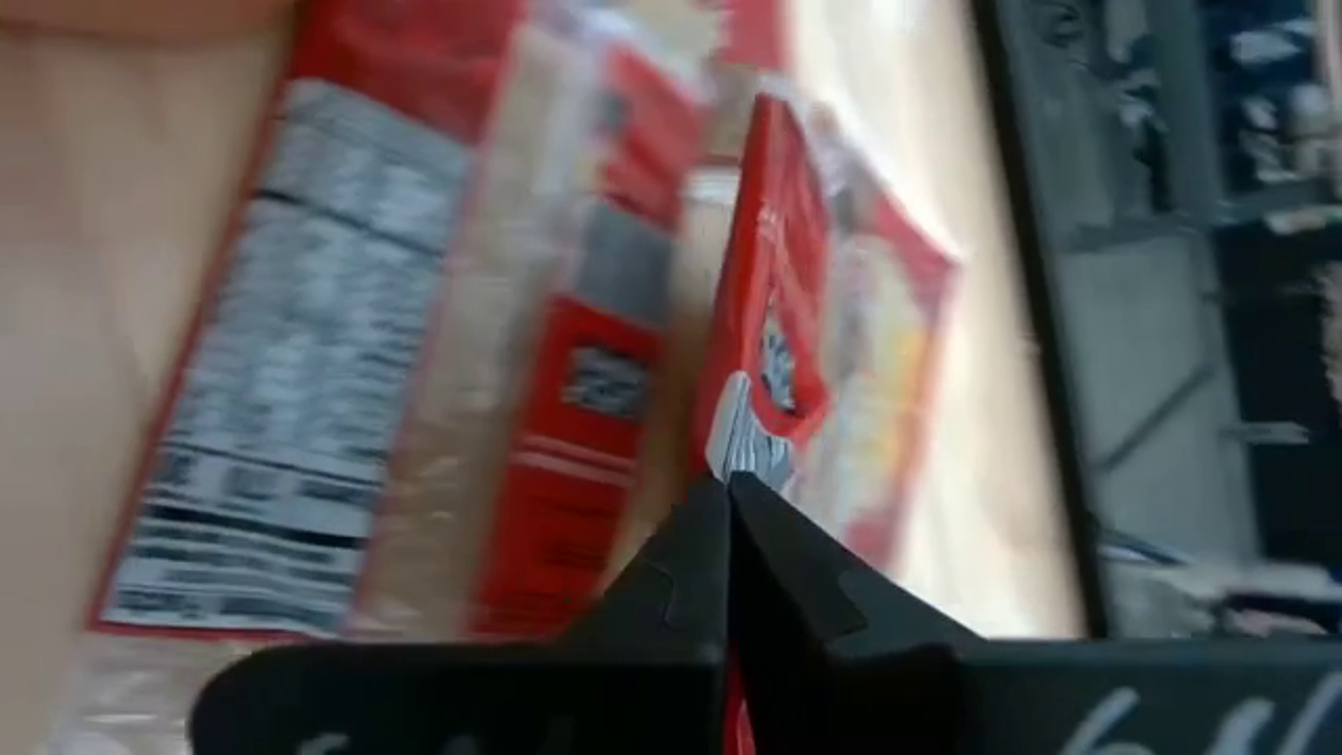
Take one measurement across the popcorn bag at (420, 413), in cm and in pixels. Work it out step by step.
Physical size ≈ 10.8 cm
Endpoints: (191, 333), (629, 486)
Size in the image = √((629 − 191)² + (486 − 333)²) = 464 px
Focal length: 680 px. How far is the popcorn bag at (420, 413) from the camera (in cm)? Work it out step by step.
Depth = focal length × physical size / size in the image = 680 × 10.8 / 464 = 15.8 cm
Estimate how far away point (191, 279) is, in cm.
13.2
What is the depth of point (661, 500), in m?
0.199
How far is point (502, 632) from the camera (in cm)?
16.3
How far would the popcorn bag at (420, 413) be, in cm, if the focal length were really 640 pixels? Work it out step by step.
Depth = focal length × physical size / size in the image = 640 × 10.8 / 464 = 14.9 cm
